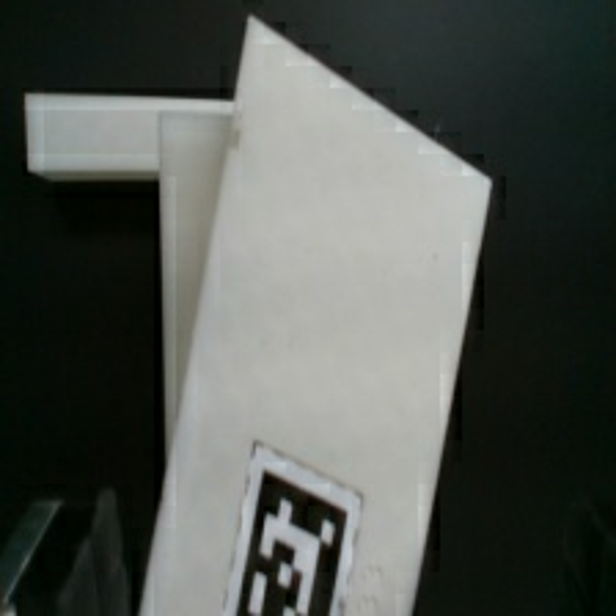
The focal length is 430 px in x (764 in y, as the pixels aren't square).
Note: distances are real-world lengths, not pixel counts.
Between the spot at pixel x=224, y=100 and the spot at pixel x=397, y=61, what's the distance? They're about 10.8 centimetres apart.
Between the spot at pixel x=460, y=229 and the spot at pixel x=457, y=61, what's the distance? They're about 21.0 centimetres apart.
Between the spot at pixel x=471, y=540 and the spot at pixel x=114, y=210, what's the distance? They're about 25.1 centimetres apart.
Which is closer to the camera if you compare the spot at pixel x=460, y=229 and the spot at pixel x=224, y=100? The spot at pixel x=460, y=229.
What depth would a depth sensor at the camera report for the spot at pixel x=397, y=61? It's about 27.1 centimetres away.
